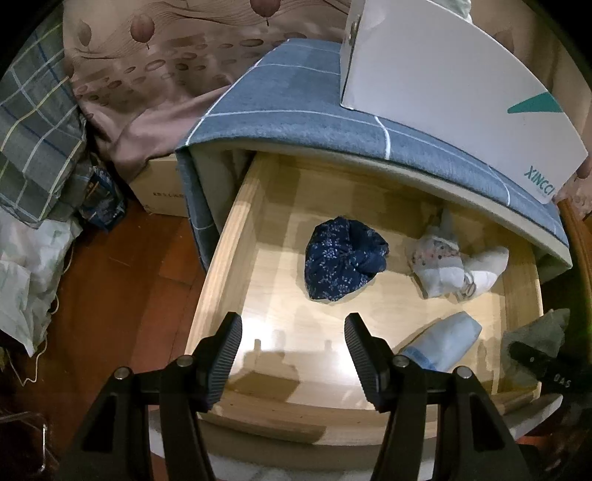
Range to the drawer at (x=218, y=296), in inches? Approx. 6.0 inches
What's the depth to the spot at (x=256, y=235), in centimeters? Approx. 24.0 centimeters
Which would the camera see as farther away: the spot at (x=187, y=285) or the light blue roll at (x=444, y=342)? The spot at (x=187, y=285)
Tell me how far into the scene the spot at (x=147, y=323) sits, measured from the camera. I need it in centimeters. Approx. 49.9 centimeters
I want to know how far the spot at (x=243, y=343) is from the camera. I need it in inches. Approx. 8.2 inches
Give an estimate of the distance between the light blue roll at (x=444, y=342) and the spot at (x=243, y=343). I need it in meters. Approx. 0.198 meters
